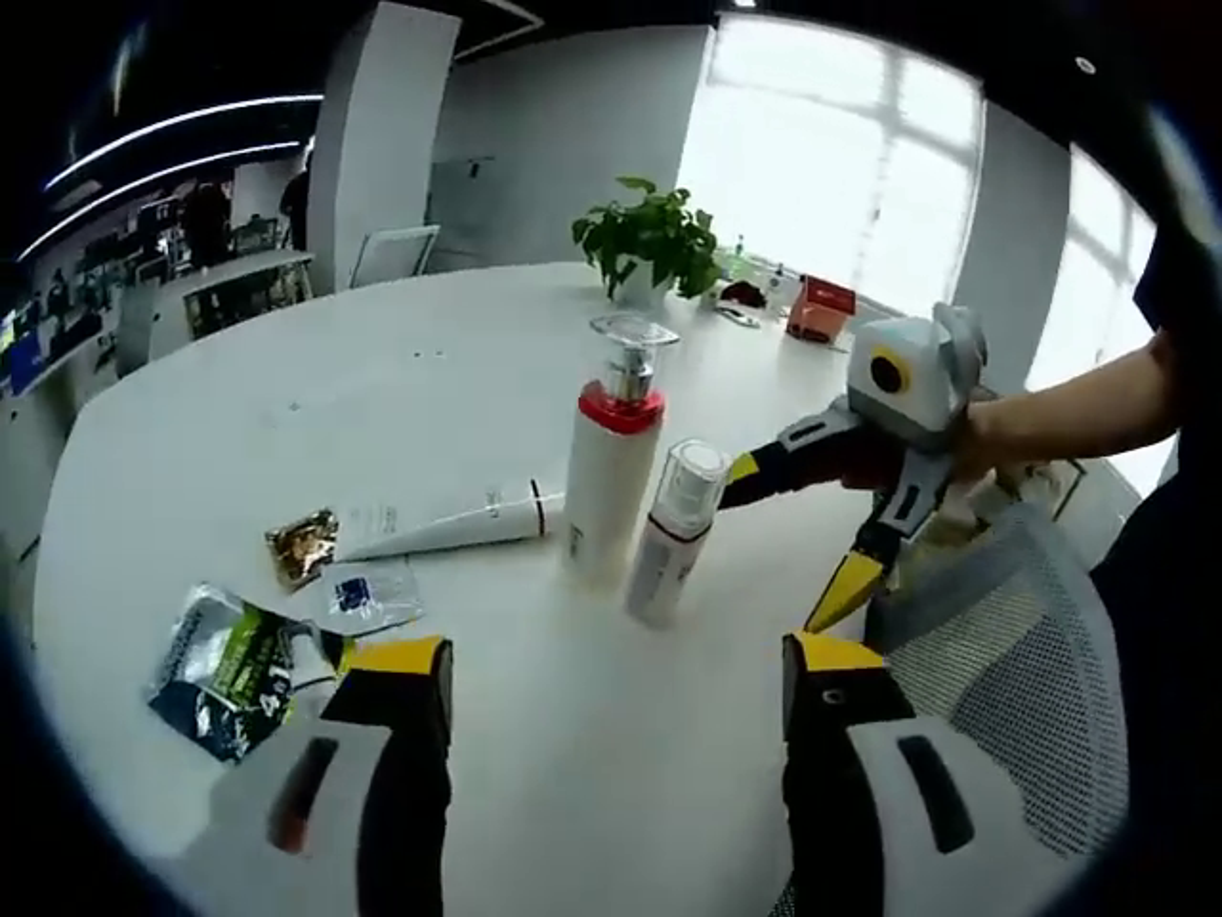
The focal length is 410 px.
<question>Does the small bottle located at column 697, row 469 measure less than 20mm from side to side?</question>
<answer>no</answer>
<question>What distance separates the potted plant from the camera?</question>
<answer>Its depth is about 834mm.</answer>
